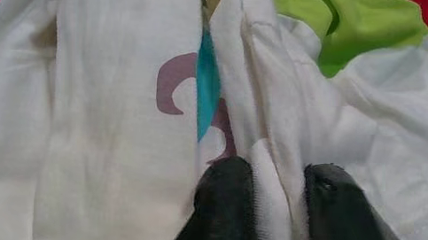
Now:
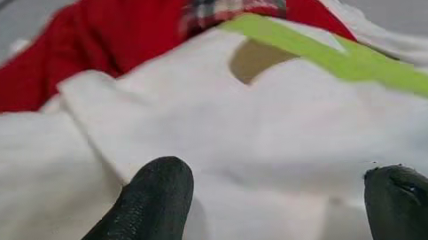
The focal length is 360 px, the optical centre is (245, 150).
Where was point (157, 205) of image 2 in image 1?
on the gripper
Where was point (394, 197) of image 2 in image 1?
on the gripper
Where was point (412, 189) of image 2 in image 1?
on the gripper
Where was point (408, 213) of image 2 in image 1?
on the gripper
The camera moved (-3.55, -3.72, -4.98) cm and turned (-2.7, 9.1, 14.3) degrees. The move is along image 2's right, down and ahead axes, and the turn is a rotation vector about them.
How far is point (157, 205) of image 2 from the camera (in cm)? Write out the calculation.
Match in image 1: it moves with the camera, so can't triangulate
Estimated depth ~ 7.5 cm
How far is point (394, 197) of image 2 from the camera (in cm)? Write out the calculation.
Match in image 1: it moves with the camera, so can't triangulate
Estimated depth ~ 8.6 cm
